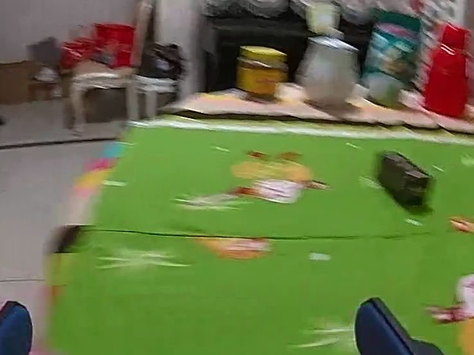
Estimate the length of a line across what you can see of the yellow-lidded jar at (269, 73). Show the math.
Physical size ≈ 11.0 cm
Edges: (237, 70), (287, 76)
Size in pixels = √((287 - 237)² + (76 - 70)²) = 50 px
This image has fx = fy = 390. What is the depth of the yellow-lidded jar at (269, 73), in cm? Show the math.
Distance from the camera = focal length × physical size / size in pixels = 390 × 11.0 / 50 = 85.8 cm
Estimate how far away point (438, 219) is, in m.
0.410
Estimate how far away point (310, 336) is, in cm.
26.6
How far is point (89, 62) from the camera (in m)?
2.851
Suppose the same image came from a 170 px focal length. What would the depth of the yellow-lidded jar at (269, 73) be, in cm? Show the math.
Distance from the camera = focal length × physical size / size in pixels = 170 × 11.0 / 50 = 37.4 cm
